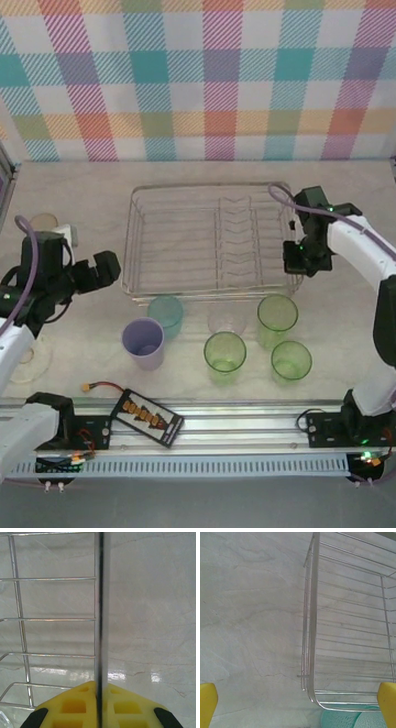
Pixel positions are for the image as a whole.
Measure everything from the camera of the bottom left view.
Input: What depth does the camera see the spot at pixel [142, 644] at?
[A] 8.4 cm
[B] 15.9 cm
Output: B
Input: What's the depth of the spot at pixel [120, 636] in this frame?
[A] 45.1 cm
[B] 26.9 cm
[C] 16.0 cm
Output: C
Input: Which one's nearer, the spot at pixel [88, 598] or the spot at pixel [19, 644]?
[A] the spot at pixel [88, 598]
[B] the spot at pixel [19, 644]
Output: A
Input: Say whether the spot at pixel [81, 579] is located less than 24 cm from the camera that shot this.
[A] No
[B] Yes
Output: B
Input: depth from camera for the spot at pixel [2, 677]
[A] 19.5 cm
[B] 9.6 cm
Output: A
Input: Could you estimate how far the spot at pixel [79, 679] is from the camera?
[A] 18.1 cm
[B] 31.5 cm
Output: A
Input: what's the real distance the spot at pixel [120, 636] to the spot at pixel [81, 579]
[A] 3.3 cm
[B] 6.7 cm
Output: B
